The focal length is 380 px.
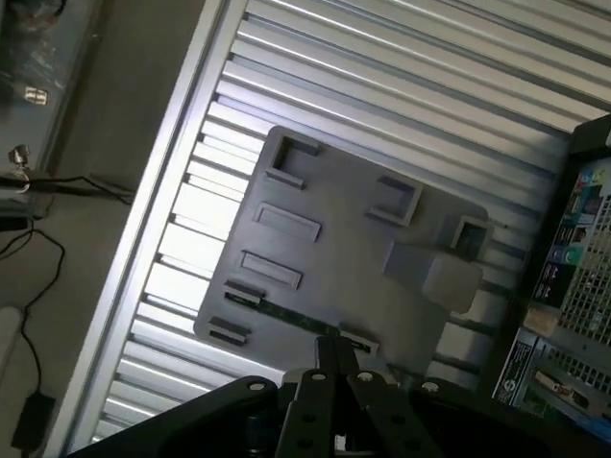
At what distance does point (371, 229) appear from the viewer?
34.6 cm

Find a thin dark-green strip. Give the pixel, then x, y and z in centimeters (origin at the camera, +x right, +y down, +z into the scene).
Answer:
(286,314), at (-1.7, 7.7, 33.8)

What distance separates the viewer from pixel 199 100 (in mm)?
352

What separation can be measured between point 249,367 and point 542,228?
11.71 inches

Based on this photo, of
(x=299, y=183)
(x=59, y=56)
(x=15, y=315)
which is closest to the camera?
(x=299, y=183)

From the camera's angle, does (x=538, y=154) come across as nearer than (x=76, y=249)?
Yes

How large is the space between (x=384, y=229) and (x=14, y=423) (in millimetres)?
1457

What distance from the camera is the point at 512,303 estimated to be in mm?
345

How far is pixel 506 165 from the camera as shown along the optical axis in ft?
1.161

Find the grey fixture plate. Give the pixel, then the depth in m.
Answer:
(335, 238), 0.345 m

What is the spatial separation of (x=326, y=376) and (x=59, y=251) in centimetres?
134.5

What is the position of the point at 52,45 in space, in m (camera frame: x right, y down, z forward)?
(-0.702, -0.509, 1.041)

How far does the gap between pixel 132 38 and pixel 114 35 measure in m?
0.056

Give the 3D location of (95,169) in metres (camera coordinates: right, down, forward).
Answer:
(-0.651, -0.185, 1.164)

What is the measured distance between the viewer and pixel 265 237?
13.57 inches

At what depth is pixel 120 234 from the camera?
46.84 inches

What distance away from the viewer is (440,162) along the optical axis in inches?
13.93

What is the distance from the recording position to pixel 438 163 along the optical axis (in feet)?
1.160

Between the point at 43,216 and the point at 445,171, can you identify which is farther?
the point at 43,216
